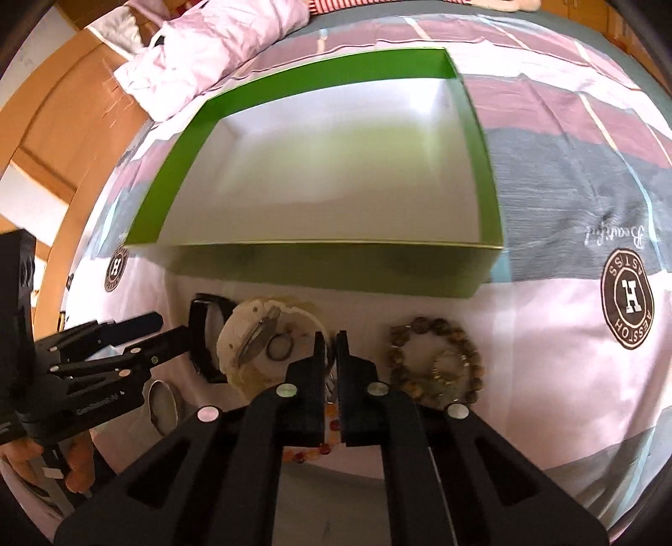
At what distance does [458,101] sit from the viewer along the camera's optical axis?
14.3 cm

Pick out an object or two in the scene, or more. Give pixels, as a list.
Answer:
- red bead strand (331, 424)
- cream bracelet (239, 331)
- brown bead bracelet (422, 324)

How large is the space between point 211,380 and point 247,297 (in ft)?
0.238

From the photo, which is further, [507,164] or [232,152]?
[232,152]

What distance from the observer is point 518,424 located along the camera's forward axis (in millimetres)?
106

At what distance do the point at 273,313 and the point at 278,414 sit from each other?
58mm

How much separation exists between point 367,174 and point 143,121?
739 millimetres

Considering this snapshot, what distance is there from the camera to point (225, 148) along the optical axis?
28.2cm

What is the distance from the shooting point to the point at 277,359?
172mm

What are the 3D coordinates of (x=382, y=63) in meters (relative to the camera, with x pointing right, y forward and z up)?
(0.046, 0.177, 0.194)

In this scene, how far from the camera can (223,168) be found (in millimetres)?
276

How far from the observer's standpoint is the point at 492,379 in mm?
124

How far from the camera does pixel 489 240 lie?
0.103m

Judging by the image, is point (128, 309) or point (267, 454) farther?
point (128, 309)

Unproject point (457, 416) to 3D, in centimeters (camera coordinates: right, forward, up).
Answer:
(3.7, 6.2, -4.3)

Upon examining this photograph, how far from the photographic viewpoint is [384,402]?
0.071 meters

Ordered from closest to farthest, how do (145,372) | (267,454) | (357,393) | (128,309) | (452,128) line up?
(267,454)
(357,393)
(145,372)
(452,128)
(128,309)

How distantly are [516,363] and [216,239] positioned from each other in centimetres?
26.8
